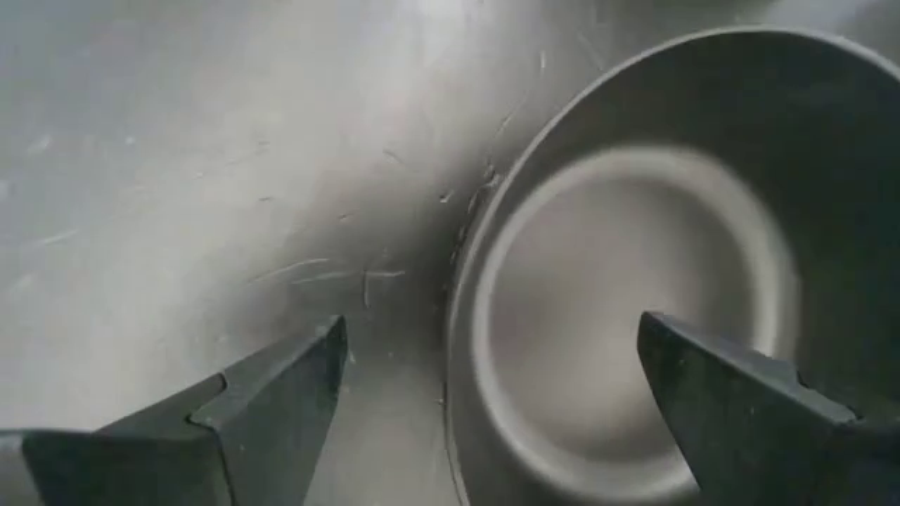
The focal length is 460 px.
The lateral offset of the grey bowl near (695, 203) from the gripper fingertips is 3.3 inches right.
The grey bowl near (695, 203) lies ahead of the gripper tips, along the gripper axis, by 3.0 inches.
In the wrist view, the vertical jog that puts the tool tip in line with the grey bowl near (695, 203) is 0.6 inches up.
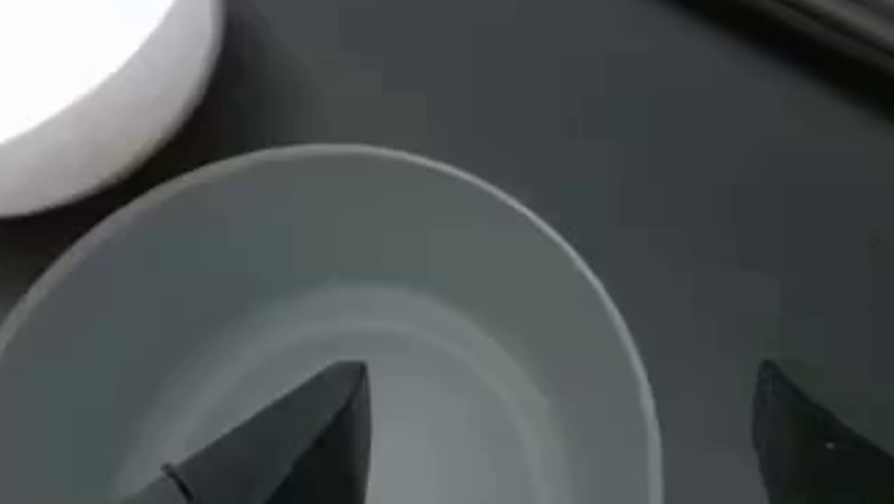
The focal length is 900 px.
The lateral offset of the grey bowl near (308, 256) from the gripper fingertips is 2.3 inches left.
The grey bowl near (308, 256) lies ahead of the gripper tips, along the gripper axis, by 5.7 inches.
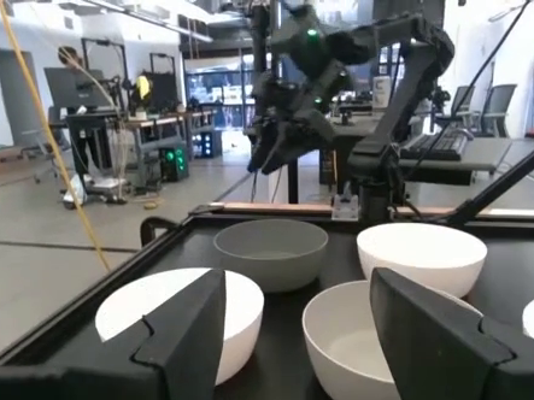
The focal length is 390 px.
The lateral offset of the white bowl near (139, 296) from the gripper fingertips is 5.9 inches left.
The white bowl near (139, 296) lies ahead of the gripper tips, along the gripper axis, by 10.9 inches.
